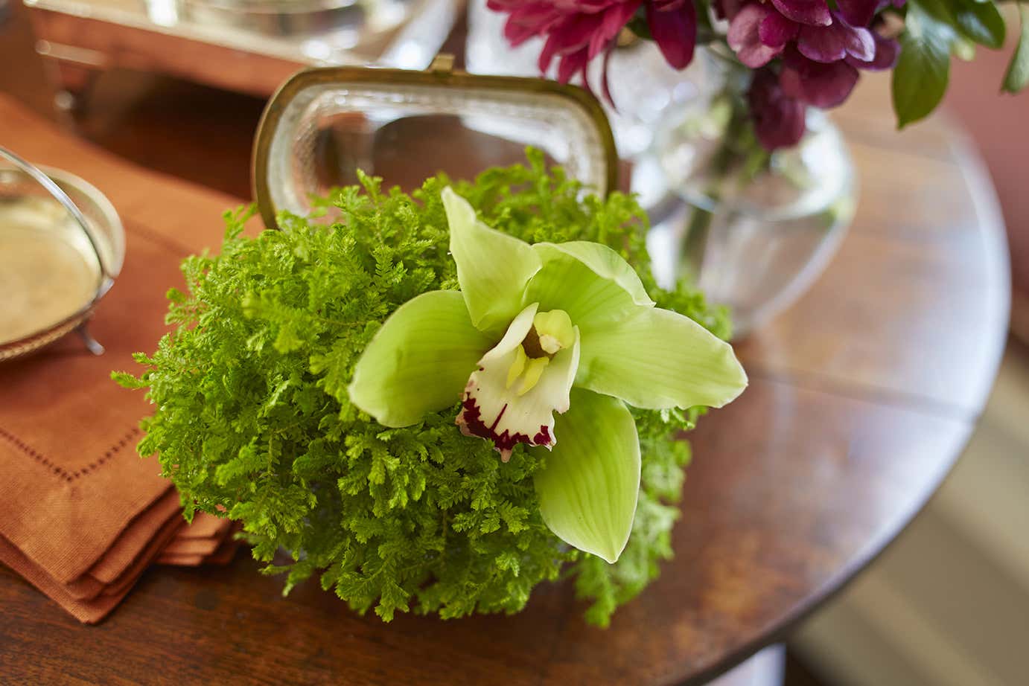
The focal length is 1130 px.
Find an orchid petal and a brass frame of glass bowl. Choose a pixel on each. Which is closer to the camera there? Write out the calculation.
Orchid petal: pixel (592, 476), depth: about 30.0 cm
Brass frame of glass bowl: pixel (406, 79), depth: about 36.0 cm
Compare the depths: 30.0 < 36.0
Answer: orchid petal
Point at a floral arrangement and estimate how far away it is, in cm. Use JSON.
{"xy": [438, 388], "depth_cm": 29.8}
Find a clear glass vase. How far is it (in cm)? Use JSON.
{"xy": [746, 199], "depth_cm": 45.6}
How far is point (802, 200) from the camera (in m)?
0.454
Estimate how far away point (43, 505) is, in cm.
34.0
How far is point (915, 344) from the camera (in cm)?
49.5
